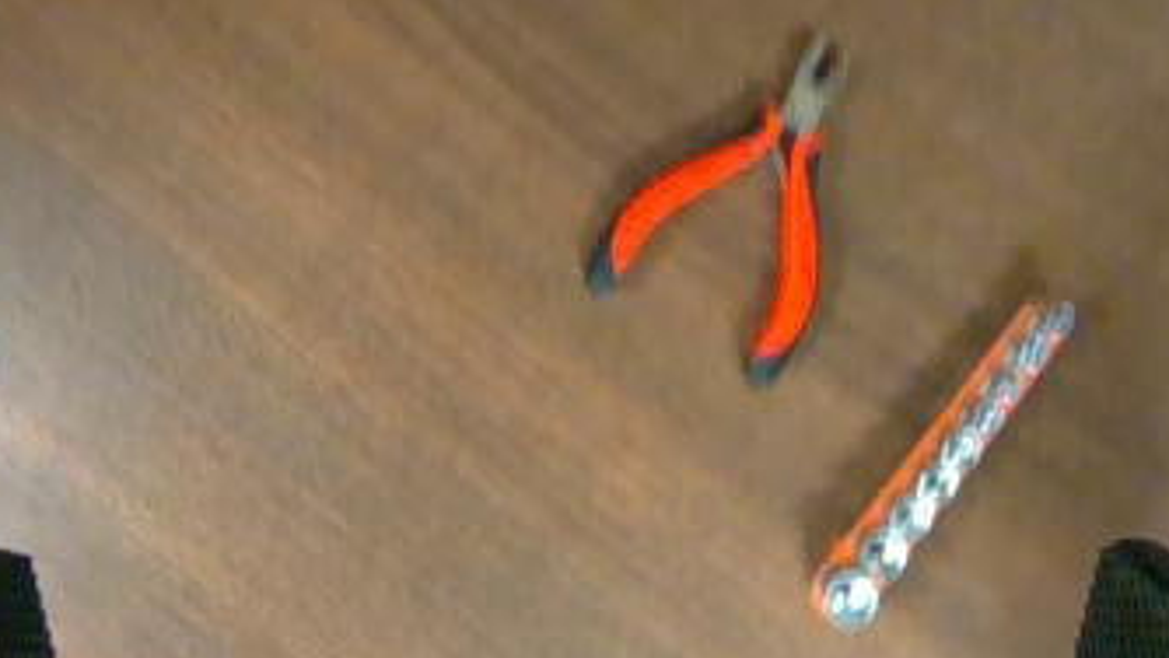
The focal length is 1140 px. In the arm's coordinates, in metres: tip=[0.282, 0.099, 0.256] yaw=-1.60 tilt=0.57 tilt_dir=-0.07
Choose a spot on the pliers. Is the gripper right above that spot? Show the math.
Pliers: pixel (785, 138)
Where the gripper would land: (553, 412)
Error right in the image: about 0.074 m
Error up in the image: about 0.088 m
Image right, in the arm's axes = (cos(yaw), sin(yaw)) = (cos(-1.60), sin(-1.60)) = (-0.029, -1.000)
Image up, in the arm's axes = (-sin(yaw), cos(yaw)) = (1.000, -0.029)
Move = error right * image right + error up * image up = 0.074 * (-0.029, -1.000) + 0.088 * (1.000, -0.029) = (0.086, -0.077) m
New position = tip + move = (0.282, 0.099) + (0.086, -0.077) = (0.368, 0.022) m
Distance to move = sqrt(0.086^2 + (-0.077)^2) = 0.115 m
Lined up (within 0.02 m)? 0.115 >= 0.02, so no
